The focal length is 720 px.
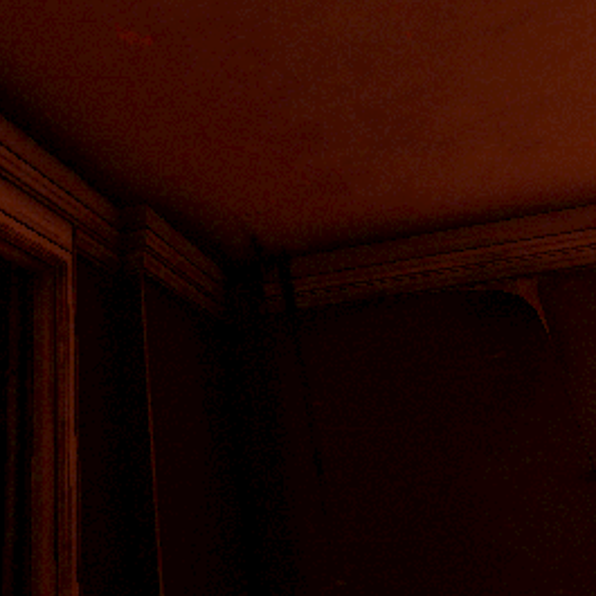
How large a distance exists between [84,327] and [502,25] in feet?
10.4

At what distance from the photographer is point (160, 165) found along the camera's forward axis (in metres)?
4.96

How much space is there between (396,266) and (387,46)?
3.15m

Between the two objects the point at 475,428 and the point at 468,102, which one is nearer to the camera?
the point at 468,102

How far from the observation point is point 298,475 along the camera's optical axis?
675 cm

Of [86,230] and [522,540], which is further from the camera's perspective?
[522,540]

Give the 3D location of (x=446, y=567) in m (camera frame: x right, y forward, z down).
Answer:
(1.04, 6.44, 1.98)

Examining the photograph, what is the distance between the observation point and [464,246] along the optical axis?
6951mm

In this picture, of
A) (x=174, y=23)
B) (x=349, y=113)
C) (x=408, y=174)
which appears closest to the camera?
(x=174, y=23)

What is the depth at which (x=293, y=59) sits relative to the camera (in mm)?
4005

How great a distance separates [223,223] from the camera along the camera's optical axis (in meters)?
6.14

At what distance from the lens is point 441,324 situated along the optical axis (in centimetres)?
690

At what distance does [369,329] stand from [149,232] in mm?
2415

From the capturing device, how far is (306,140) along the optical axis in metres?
4.96

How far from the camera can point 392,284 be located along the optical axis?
7.02m

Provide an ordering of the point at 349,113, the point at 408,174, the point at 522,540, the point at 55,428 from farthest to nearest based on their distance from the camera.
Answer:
the point at 522,540 → the point at 408,174 → the point at 349,113 → the point at 55,428

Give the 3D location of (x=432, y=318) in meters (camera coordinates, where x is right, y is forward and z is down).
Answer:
(1.12, 6.92, 0.11)

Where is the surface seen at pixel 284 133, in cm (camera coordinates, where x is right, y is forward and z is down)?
(-10, 481, -112)

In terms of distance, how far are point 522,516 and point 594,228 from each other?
2427mm

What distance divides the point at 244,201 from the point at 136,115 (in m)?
1.62

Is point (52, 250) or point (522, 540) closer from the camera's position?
point (52, 250)

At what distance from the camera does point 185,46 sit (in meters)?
3.70

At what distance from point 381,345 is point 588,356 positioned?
62.9 inches
